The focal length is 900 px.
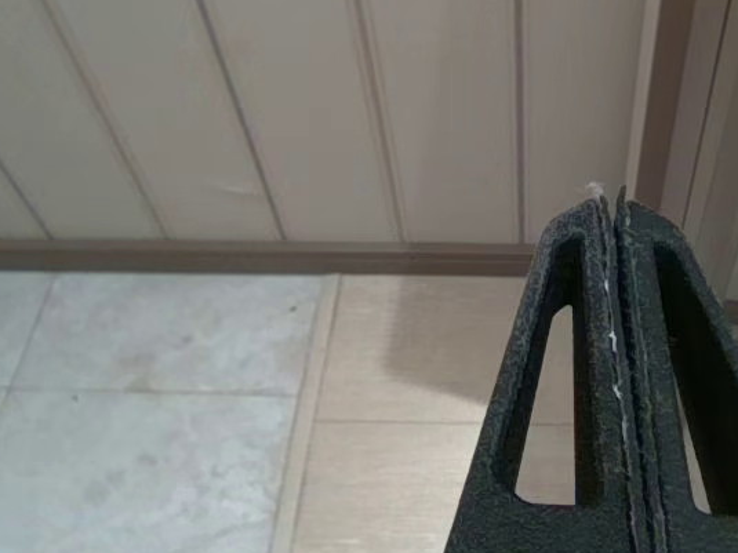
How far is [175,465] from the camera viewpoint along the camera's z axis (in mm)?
863

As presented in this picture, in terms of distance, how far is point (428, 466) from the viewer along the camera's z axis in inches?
32.19

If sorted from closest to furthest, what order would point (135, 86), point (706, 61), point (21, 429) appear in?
point (706, 61) → point (135, 86) → point (21, 429)

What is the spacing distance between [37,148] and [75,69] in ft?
0.394

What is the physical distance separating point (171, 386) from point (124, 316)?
0.106 metres

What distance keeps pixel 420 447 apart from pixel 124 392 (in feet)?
0.973

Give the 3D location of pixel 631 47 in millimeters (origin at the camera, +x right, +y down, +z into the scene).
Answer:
(205, -180, 676)

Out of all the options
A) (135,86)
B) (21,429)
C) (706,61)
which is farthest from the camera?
(21,429)

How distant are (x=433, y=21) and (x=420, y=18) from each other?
0.035ft

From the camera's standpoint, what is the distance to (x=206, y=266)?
38.72 inches

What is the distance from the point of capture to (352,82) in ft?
2.485

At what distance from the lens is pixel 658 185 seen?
0.738 m

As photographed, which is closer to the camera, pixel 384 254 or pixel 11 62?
pixel 11 62

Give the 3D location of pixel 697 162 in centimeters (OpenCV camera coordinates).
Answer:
(27.0, -9.5, 70.3)

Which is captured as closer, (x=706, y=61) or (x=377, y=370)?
(x=706, y=61)

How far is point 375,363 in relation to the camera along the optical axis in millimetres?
887

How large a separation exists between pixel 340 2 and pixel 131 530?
0.492 meters

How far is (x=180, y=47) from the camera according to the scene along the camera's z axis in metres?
0.760

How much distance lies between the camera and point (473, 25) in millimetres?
688

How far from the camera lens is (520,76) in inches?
28.24

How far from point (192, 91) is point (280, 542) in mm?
397

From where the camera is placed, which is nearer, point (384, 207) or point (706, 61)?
point (706, 61)

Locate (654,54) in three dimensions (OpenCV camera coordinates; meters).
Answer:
(0.205, -0.161, 0.618)
